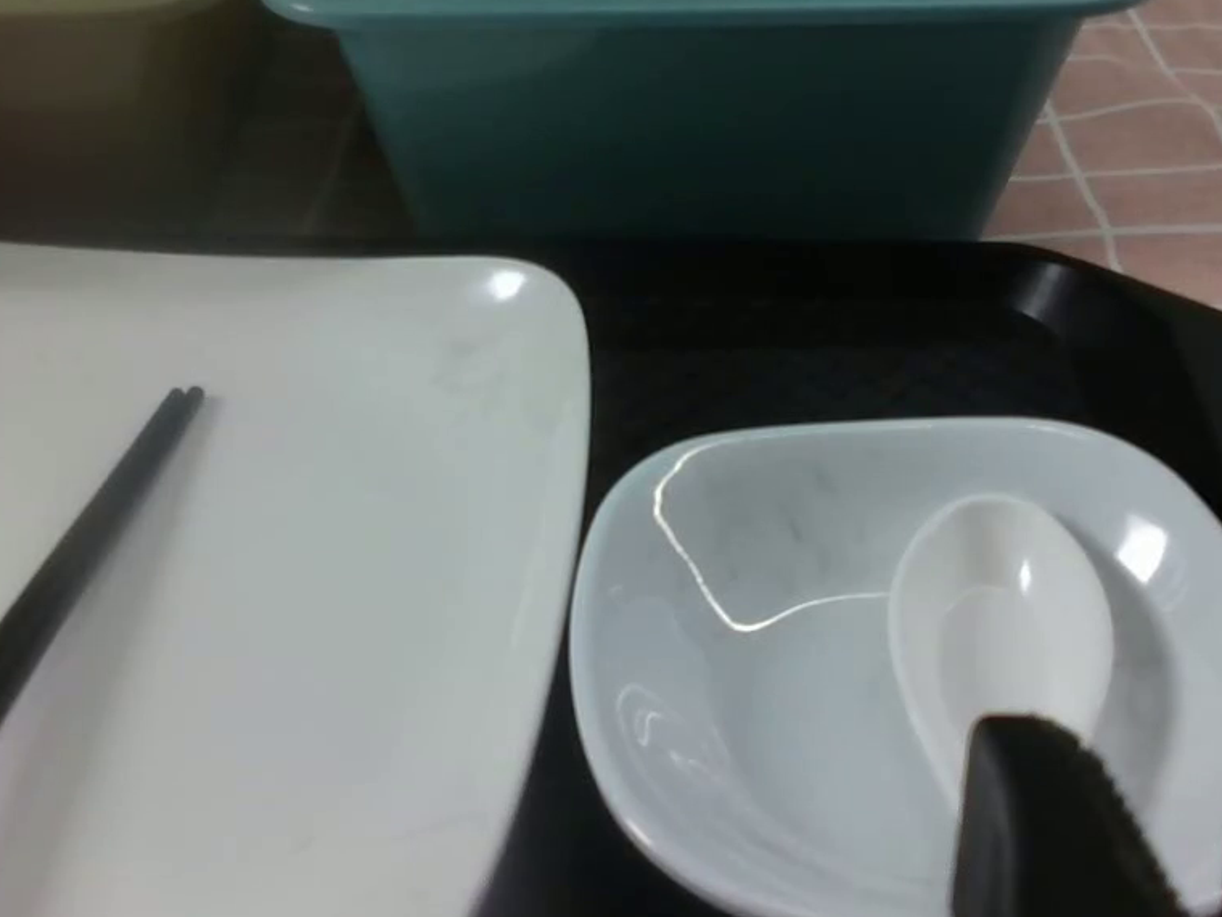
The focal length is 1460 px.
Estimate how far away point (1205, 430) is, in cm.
32.5
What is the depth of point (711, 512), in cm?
30.5
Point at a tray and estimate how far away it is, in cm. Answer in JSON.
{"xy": [854, 332], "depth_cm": 39.9}
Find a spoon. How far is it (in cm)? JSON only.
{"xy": [999, 615], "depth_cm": 29.6}
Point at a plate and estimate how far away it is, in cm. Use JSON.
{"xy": [291, 557], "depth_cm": 32.9}
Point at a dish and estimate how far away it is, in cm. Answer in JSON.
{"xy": [759, 604], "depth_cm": 31.1}
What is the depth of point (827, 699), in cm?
29.7
